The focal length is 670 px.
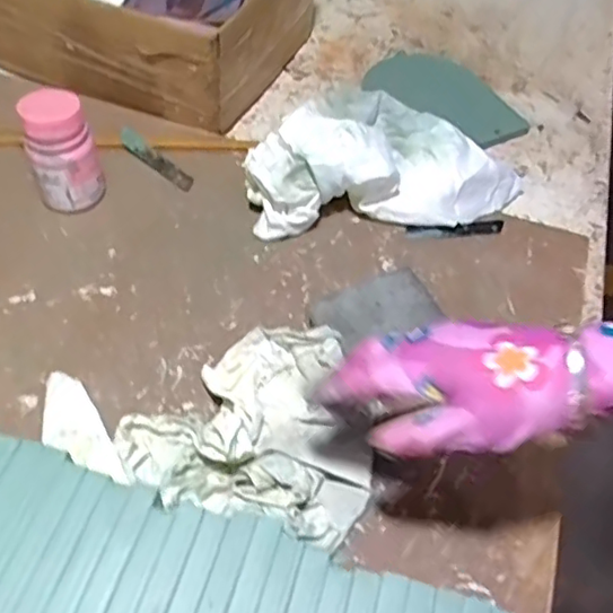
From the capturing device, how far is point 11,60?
76.7 cm

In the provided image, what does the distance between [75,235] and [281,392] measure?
0.839ft

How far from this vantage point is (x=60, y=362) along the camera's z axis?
0.52 m

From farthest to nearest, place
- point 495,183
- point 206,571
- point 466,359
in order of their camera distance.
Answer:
point 495,183 → point 466,359 → point 206,571

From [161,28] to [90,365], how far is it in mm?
328

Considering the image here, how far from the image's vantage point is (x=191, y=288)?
0.58 m

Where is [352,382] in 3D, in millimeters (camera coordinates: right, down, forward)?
(26, 42, 375)

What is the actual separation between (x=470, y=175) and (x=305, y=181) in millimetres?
162

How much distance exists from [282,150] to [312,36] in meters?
0.34

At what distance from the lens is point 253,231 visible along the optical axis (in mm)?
619

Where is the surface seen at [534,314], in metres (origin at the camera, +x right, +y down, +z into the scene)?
(0.201, 0.007, 0.587)

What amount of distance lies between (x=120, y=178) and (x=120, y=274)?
11.7cm

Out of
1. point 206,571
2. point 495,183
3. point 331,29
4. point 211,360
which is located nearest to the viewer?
point 206,571

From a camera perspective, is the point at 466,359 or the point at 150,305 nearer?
the point at 466,359

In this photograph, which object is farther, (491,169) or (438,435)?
(491,169)

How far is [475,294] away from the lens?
0.59m

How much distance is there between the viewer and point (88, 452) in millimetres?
448

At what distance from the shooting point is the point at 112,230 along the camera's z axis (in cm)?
61.4

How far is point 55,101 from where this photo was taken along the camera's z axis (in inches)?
21.99

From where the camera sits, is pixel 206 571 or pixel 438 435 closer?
pixel 206 571

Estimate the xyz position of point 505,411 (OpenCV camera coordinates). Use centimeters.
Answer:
(10.0, 5.3, 33.7)

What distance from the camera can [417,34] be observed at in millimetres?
882

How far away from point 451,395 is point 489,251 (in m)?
0.30
